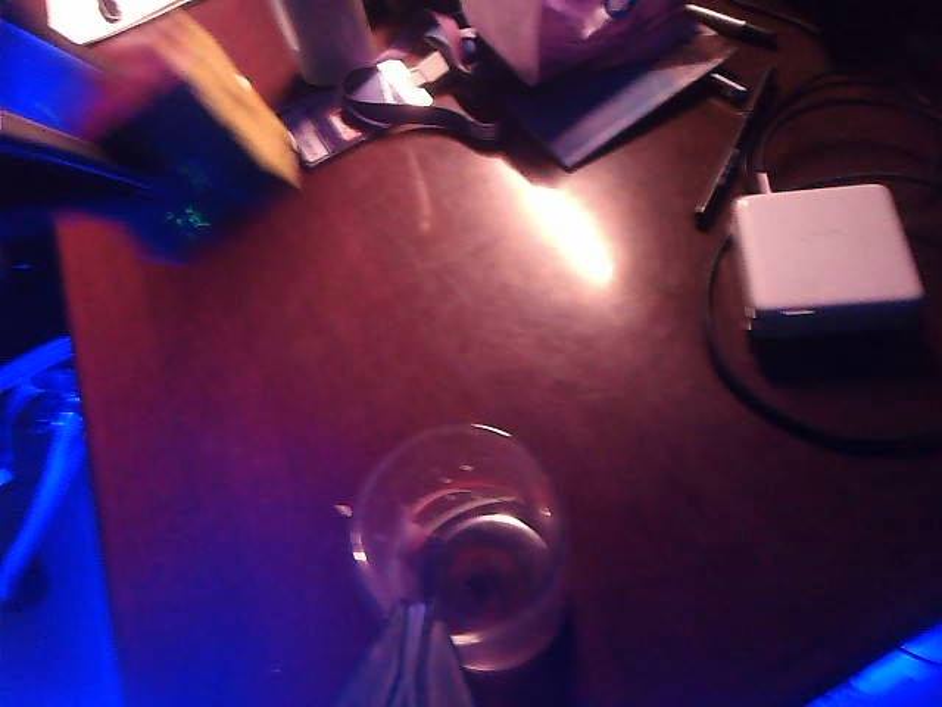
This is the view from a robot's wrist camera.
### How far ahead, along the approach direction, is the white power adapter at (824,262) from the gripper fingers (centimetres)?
Approximately 25.5 cm.

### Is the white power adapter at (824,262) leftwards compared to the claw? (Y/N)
N.

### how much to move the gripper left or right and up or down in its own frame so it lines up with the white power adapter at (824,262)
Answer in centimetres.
17.9 cm right / 5.8 cm down.

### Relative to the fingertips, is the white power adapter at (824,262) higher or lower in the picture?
Higher.

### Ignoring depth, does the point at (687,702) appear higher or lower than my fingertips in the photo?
Lower.

